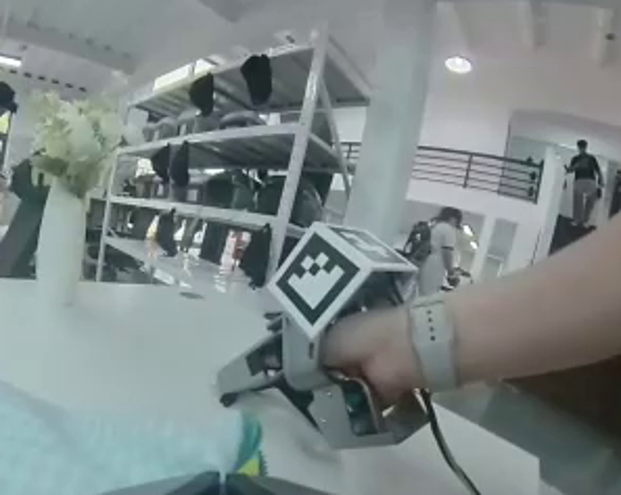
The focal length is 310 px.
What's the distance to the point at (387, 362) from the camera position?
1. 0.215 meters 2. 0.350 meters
1. 0.215 meters
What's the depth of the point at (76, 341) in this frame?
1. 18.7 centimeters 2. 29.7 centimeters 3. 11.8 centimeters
2. 29.7 centimeters
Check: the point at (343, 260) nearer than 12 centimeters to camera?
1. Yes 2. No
2. No
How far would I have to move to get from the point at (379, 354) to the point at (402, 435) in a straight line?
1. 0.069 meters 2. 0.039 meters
1. 0.069 meters
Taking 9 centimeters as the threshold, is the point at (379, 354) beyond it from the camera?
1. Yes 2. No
1. Yes
